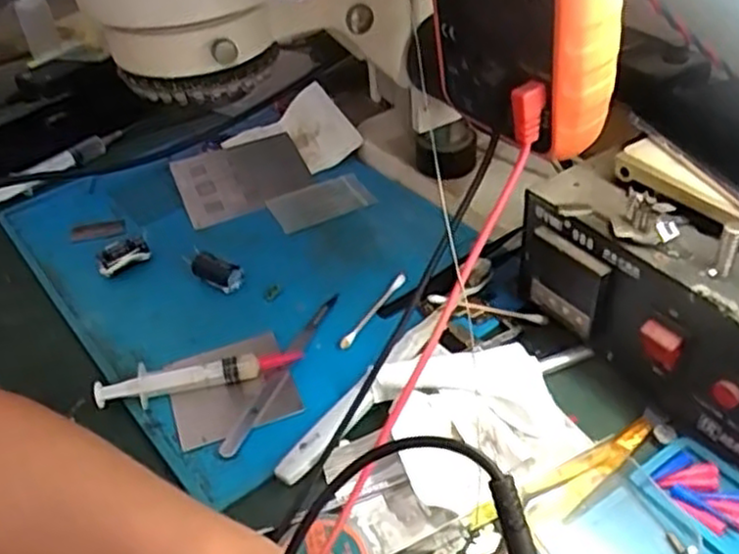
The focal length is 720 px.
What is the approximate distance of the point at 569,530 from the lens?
327 millimetres

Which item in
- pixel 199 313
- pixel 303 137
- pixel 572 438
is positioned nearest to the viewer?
pixel 572 438

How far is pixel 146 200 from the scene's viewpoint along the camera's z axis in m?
0.565

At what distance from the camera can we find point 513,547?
0.200m

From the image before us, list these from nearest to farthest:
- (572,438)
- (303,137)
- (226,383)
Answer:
(572,438), (226,383), (303,137)

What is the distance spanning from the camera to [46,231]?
544 millimetres

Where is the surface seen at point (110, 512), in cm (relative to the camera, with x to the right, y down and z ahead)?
(-10.1, 9.2, 27.9)

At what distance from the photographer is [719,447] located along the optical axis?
1.146ft

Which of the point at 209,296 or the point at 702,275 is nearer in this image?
the point at 702,275

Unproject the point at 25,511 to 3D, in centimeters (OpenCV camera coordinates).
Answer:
(-13.5, 9.2, 28.2)

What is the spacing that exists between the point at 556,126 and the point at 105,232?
0.360 meters

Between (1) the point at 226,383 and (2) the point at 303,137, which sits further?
(2) the point at 303,137

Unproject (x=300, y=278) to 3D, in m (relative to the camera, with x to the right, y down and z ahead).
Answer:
(-0.046, 0.001, 0.472)

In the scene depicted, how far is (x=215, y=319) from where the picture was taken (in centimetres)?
45.5

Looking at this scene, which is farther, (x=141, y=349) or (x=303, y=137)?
(x=303, y=137)

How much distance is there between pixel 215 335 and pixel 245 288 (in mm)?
43

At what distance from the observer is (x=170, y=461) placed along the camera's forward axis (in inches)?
14.65

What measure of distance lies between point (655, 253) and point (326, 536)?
0.645ft

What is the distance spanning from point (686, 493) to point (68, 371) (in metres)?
0.337

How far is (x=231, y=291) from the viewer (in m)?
0.468

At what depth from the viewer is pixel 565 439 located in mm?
368

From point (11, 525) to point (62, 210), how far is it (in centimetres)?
33.1

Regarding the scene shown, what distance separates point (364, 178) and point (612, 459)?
0.291 metres
